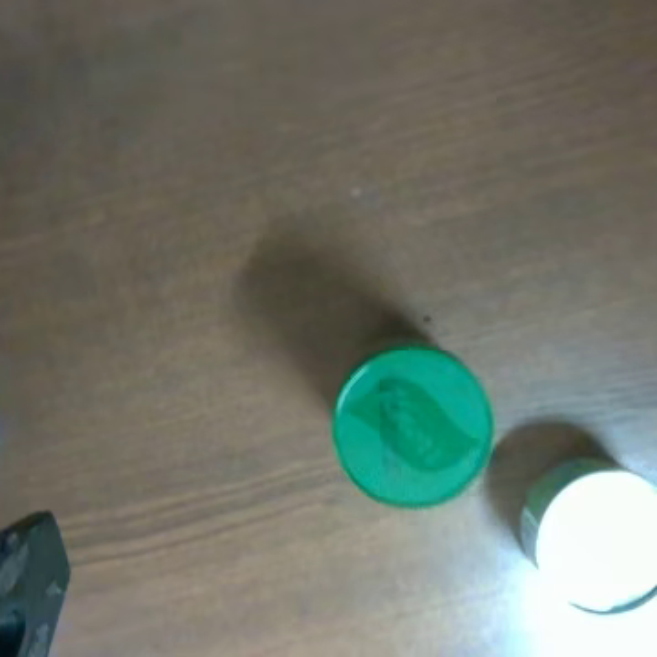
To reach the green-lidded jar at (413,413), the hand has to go right.
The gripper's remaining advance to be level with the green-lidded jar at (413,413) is 13.0cm.
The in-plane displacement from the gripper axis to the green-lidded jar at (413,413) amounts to 1.5cm to the right and 5.9cm down.
